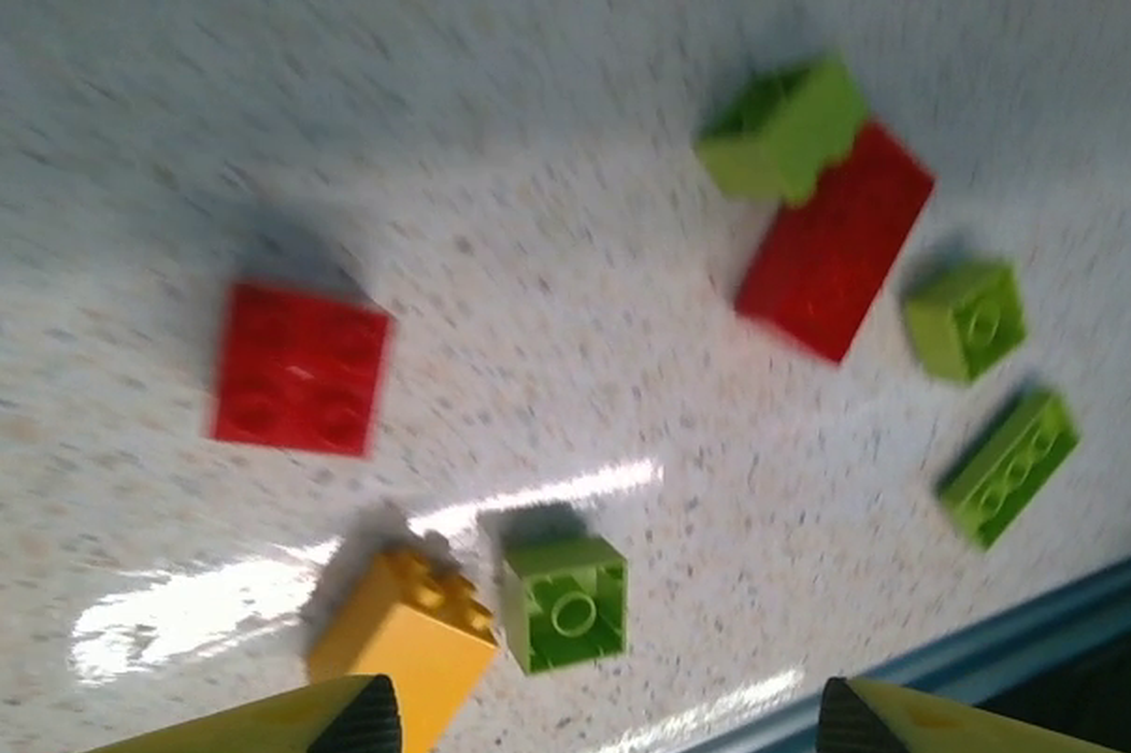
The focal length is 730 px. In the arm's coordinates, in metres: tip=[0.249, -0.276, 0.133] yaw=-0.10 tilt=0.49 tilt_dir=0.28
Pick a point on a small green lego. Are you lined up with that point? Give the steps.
Small green lego: pixel (1032, 438)
Going straight down, the gripper lands at: (412, 456)
Offset right in the image: about 0.236 m
Offset up in the image: about -0.021 m (measured in the arm's xy plane; from this camera angle, the point appears above the landing spot)
Image right, in the arm's axes = (cos(yaw), sin(yaw)) = (cos(-0.10), sin(-0.10)) = (0.995, -0.100)
Image up, in the arm's axes = (-sin(yaw), cos(yaw)) = (0.100, 0.995)
Move = offset right * image right + offset up * image up = 0.236 * (0.995, -0.100) + (-0.021) * (0.100, 0.995) = (0.233, -0.044) m
Goal = tip + move = (0.249, -0.276) + (0.233, -0.044) = (0.482, -0.320) m
Distance to move = sqrt(0.233^2 + (-0.044)^2) = 0.237 m
Lined up (within 0.02 m)? 0.237 >= 0.02, so no
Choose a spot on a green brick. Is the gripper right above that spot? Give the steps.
Green brick: pixel (795, 120)
Going straight down, the gripper lands at: (412, 456)
Offset right in the image: about 0.094 m
Offset up in the image: about 0.085 m
Image right, in the arm's axes = (cos(yaw), sin(yaw)) = (cos(-0.10), sin(-0.10)) = (0.995, -0.100)
Image up, in the arm's axes = (-sin(yaw), cos(yaw)) = (0.100, 0.995)
Move = offset right * image right + offset up * image up = 0.094 * (0.995, -0.100) + 0.085 * (0.100, 0.995) = (0.102, 0.075) m
Goal = tip + move = (0.249, -0.276) + (0.102, 0.075) = (0.351, -0.201) m
Distance to move = sqrt(0.102^2 + 0.075^2) = 0.127 m
Lined up (within 0.02 m)? 0.127 >= 0.02, so no
